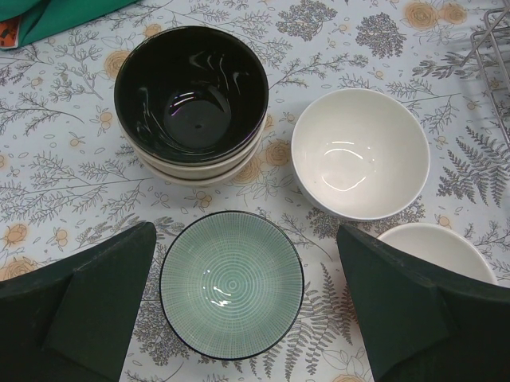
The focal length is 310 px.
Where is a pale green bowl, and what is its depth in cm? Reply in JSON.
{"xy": [231, 282], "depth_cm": 29.3}
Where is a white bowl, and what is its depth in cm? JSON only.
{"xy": [362, 155], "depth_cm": 30.6}
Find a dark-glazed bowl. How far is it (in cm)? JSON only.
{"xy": [192, 93], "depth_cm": 26.8}
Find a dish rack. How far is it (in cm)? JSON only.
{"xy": [489, 39], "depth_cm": 36.4}
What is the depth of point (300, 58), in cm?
35.5
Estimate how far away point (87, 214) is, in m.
0.31
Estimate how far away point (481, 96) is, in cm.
34.7
